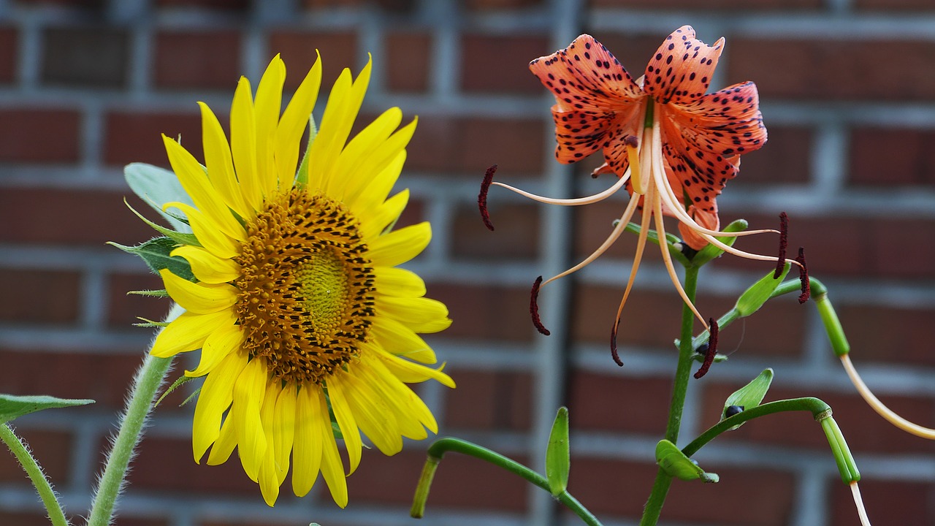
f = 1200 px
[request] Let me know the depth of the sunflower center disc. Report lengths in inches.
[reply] 17.3
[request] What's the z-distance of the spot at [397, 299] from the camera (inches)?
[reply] 16.7
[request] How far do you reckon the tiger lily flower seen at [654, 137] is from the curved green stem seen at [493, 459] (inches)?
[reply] 4.7
